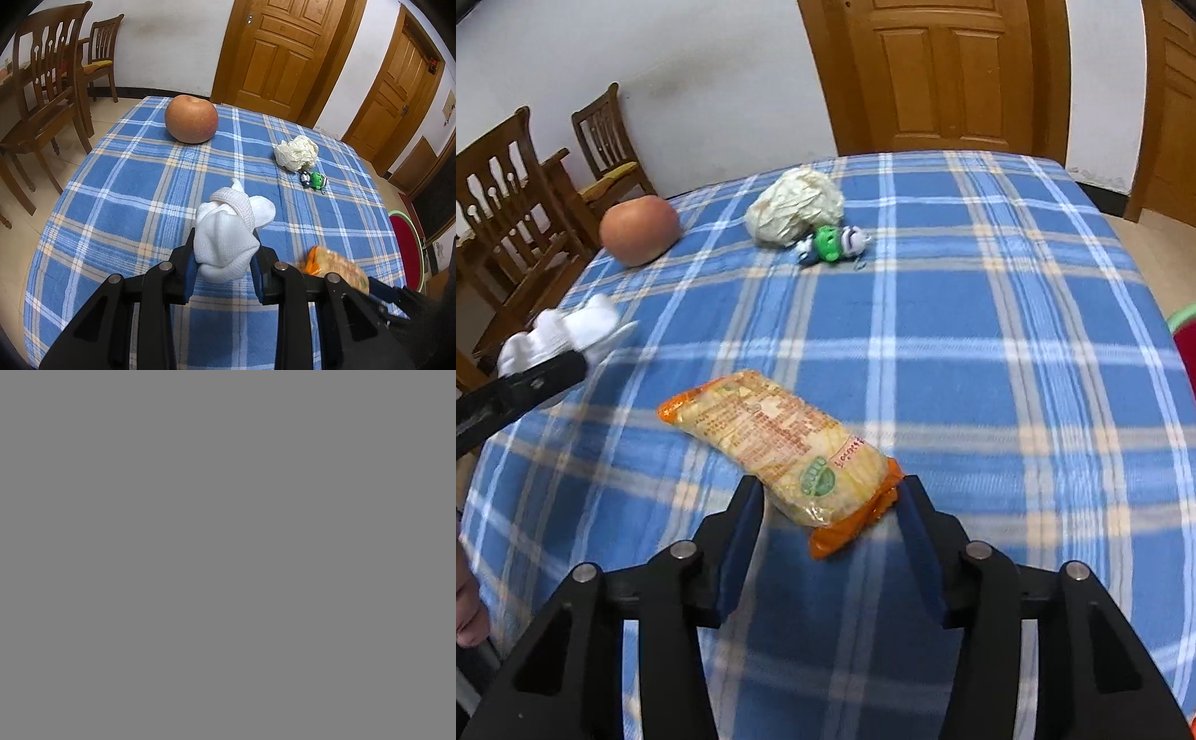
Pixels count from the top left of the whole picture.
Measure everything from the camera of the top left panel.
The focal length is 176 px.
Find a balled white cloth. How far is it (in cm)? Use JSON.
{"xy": [228, 233], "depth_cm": 9.0}
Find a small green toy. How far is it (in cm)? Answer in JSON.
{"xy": [313, 180], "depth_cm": 22.9}
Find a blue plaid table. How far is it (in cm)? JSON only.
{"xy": [120, 205], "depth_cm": 15.8}
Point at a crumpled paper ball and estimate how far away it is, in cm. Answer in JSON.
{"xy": [296, 152], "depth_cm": 22.2}
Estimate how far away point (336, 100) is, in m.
1.174
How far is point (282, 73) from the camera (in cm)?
130.4
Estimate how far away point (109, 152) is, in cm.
20.1
